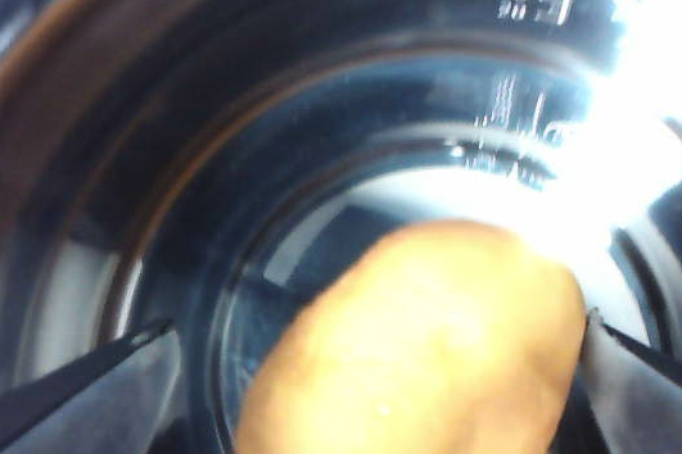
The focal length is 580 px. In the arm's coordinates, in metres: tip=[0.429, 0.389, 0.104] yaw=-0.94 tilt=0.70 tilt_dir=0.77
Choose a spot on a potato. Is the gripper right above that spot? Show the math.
Potato: at (410, 368)
Spot straight below the gripper: (381, 331)
Error right in the image ≈ 0.009 m
Error up in the image ≈ -0.010 m
Image right, in the arm's axes = (cos(yaw), sin(yaw)) = (cos(-0.94), sin(-0.94)) = (0.590, -0.808)
Image up, in the arm's axes = (-sin(yaw), cos(yaw)) = (0.808, 0.590)
Move = error right × image right + error up × image up = 0.009 × (0.590, -0.808) + (-0.010) × (0.808, 0.590) = (-0.003, -0.013) m
Target = tip + move = (0.429, 0.389) + (-0.003, -0.013) = (0.426, 0.376) m
Distance to move = √((-0.003)² + (-0.013)²) = 0.013 m
Lined up (within 0.02 m)? 0.013 < 0.02, so yes
